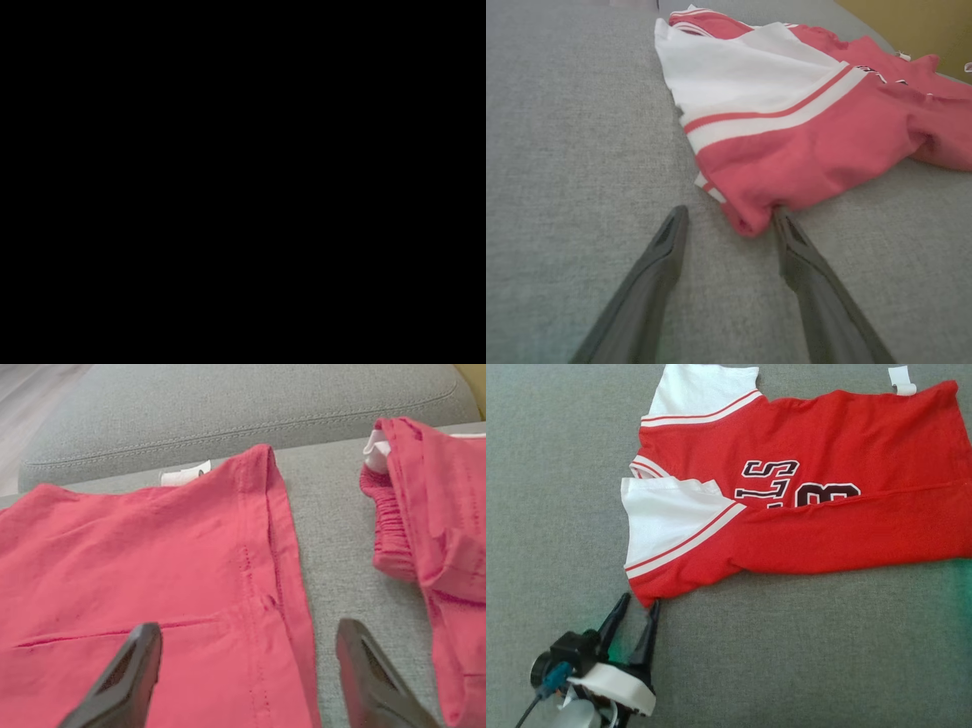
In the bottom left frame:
**How far from the camera would you say the garment @ (32, 600) is, in cm?**
20.9 cm.

**Compute the depth of the surface at (305, 715) in camera coordinates. (Unit: cm)**
13.0 cm.

**In this picture, how far from the camera is the surface at (45, 535), in cm?**
25.3 cm.

**Give the depth of the surface at (335, 509) relative to the camera. (Unit: cm)**
24.3 cm.

**So how far away from us is the surface at (289, 697) in this picture, in cm?**
13.6 cm.

**How much distance separates the camera from the surface at (109, 490), in cm?**
33.0 cm.

**Camera distance of the surface at (458, 536), in cm?**
14.1 cm.

